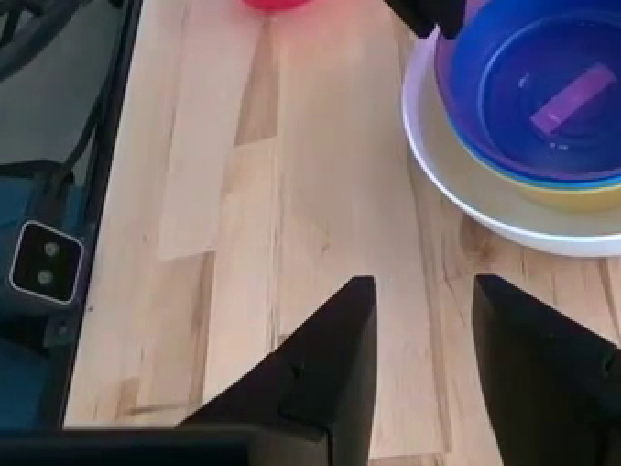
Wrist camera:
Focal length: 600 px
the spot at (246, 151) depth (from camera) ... 38.5 centimeters
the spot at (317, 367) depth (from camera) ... 7.0 centimeters
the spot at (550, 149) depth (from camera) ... 25.8 centimeters
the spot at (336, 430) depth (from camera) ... 6.1 centimeters
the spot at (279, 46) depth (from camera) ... 41.1 centimeters
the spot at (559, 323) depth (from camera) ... 8.0 centimeters
